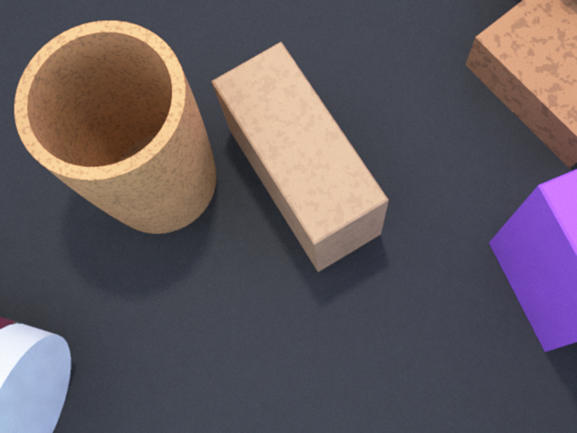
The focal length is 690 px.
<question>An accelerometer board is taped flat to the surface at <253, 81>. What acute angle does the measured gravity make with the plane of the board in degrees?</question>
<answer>90°.</answer>
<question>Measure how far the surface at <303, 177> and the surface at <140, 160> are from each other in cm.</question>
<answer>6.2 cm.</answer>
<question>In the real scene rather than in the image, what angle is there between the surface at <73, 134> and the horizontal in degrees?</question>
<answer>88°.</answer>
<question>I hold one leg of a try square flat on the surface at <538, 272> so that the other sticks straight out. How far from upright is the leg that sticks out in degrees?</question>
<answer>90°.</answer>
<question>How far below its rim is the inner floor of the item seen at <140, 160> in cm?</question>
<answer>8.2 cm.</answer>
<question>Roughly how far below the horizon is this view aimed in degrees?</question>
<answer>73°.</answer>
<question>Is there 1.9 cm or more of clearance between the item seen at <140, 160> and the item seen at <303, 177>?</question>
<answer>No.</answer>
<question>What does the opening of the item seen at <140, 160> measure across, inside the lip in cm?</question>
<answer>5.0 cm.</answer>
